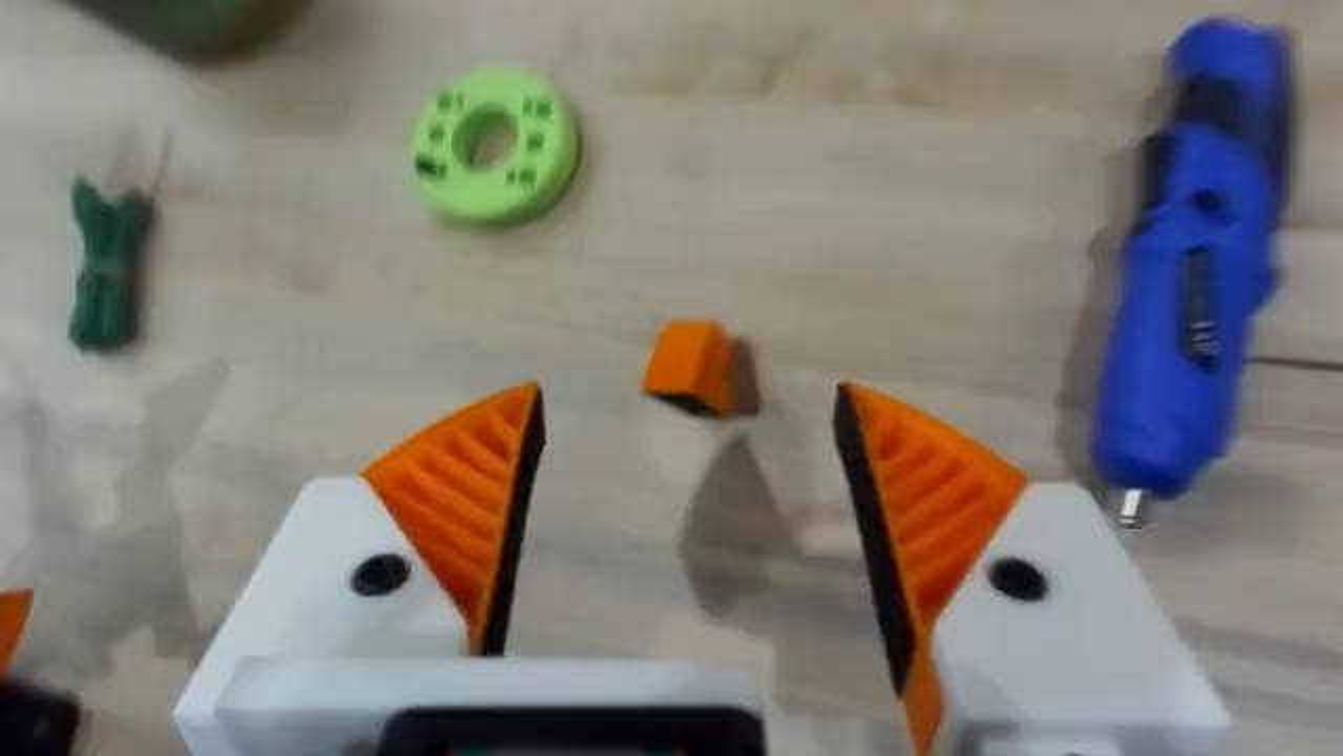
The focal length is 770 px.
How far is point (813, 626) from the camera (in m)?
0.34
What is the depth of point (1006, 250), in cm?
35.3
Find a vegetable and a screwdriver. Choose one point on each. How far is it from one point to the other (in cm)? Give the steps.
Vegetable: pixel (112, 265), depth ≈ 44.0 cm
Screwdriver: pixel (1192, 250), depth ≈ 29.8 cm
Difference across the image ≈ 52.6 cm
Depth difference = 44.0 - 29.8 = 14.2 cm
Distance = √(difference across the image² + depth difference²) = √(52.6² + 14.2²) = 54.5 cm
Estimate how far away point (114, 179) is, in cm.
47.3
